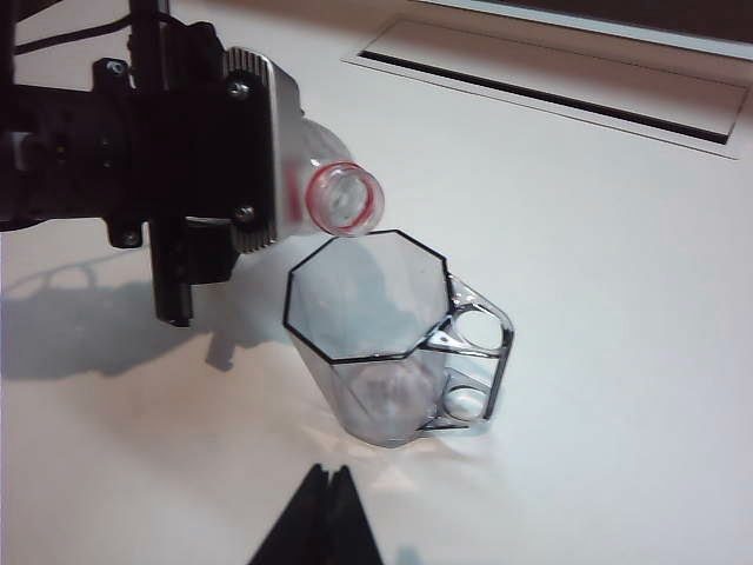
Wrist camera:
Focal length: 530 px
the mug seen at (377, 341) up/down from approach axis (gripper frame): 5 in down.
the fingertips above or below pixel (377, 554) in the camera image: Above.
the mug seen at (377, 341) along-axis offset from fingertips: 8 in.
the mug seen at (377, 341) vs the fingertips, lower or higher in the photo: Higher.
